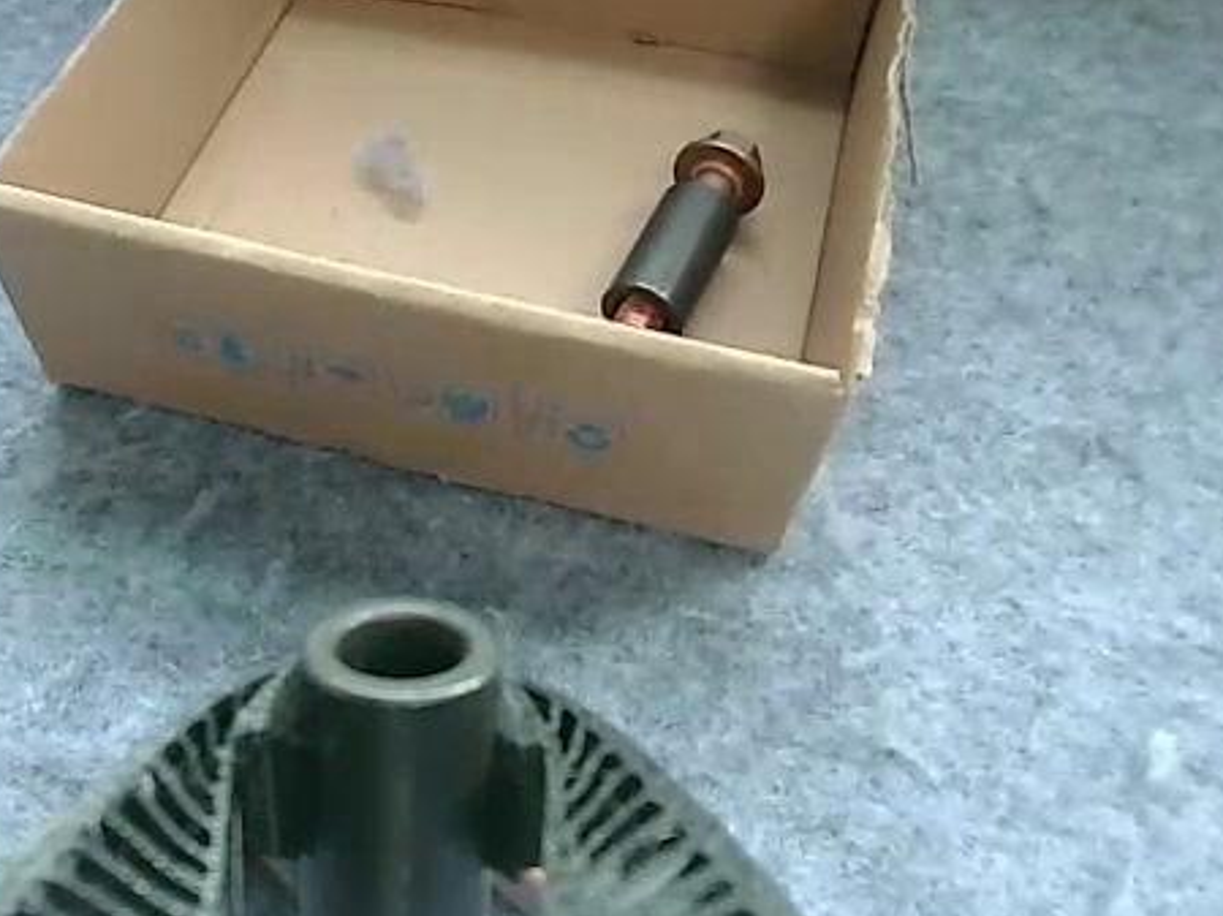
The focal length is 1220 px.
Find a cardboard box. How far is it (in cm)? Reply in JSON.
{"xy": [542, 4], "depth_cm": 31.7}
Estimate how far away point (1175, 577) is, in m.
0.228
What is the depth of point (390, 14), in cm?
32.4
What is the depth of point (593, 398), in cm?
20.5
